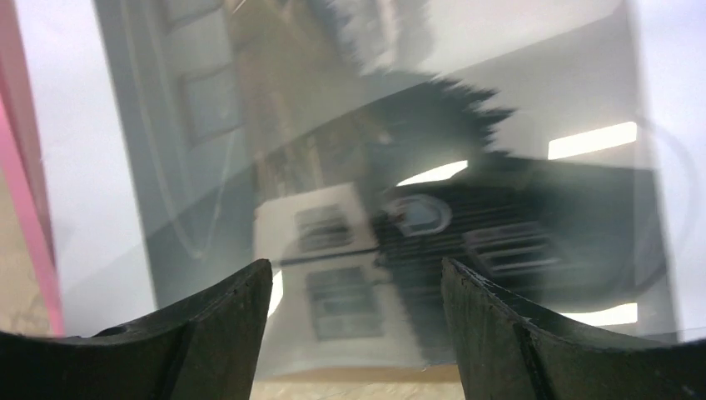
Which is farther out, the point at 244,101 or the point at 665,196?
point at 244,101
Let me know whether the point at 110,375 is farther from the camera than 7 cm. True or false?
False.
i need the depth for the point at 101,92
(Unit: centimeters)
20.3
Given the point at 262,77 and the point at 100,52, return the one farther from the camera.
point at 100,52
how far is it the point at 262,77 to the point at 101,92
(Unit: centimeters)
10.7
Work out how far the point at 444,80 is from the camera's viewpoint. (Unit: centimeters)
14.3
